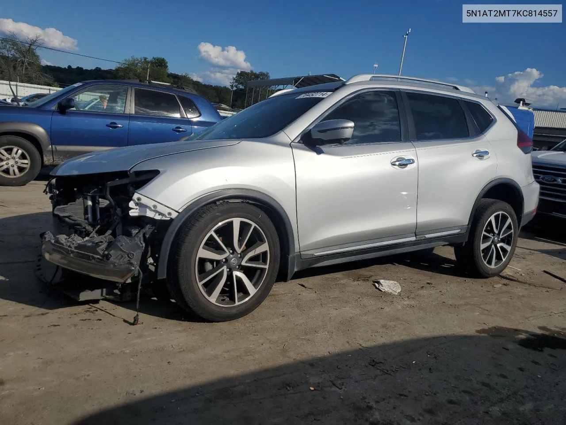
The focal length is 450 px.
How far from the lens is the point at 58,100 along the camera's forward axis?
24.4 feet

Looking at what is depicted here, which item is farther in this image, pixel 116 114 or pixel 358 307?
pixel 116 114

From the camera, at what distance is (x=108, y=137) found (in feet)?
25.2

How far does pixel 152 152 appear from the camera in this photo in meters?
3.08

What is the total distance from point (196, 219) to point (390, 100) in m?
2.14

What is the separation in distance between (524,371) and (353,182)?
67.6 inches

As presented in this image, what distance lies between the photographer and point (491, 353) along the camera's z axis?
9.88 feet

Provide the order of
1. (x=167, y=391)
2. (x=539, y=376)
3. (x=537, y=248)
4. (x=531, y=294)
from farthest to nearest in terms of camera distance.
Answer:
1. (x=537, y=248)
2. (x=531, y=294)
3. (x=539, y=376)
4. (x=167, y=391)

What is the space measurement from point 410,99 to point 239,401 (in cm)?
303

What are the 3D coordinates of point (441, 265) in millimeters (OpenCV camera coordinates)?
(1793, 601, 5035)

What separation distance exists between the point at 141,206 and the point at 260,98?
791 inches

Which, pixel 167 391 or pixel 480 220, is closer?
pixel 167 391

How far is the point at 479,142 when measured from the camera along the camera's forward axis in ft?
14.4

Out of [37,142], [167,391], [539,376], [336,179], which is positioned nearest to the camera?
[167,391]

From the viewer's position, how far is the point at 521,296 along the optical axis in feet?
13.8

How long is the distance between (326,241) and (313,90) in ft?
4.70

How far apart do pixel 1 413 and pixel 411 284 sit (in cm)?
340

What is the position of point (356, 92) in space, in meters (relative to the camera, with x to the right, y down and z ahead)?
(0.62, -1.02, 3.79)

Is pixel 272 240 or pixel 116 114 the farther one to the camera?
pixel 116 114

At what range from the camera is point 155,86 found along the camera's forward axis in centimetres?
822

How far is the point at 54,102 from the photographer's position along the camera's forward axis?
7.42m

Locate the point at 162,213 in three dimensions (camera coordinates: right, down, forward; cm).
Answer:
(-76, 0, 281)

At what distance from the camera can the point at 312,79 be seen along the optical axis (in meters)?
10.6
